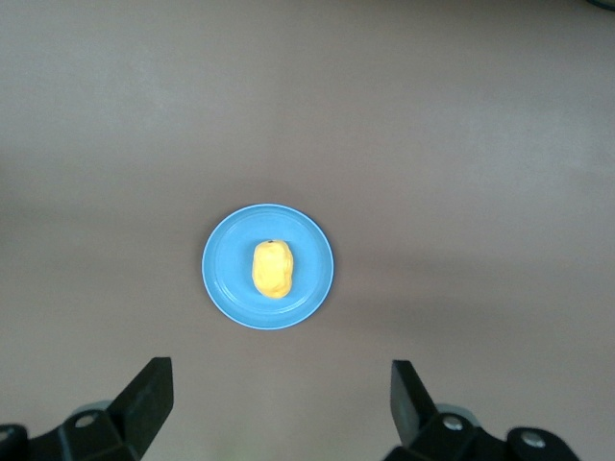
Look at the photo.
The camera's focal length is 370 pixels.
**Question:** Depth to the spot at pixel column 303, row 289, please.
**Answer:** Somewhere near 58.9 centimetres.

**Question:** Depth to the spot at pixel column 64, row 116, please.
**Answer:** Somewhere near 53.4 centimetres.

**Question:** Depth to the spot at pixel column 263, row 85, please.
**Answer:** Somewhere near 53.8 centimetres.

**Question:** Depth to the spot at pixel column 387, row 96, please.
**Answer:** Somewhere near 54.8 centimetres.

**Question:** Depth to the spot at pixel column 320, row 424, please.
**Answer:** Somewhere near 64.4 centimetres.

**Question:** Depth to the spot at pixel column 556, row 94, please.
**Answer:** Somewhere near 55.7 centimetres.

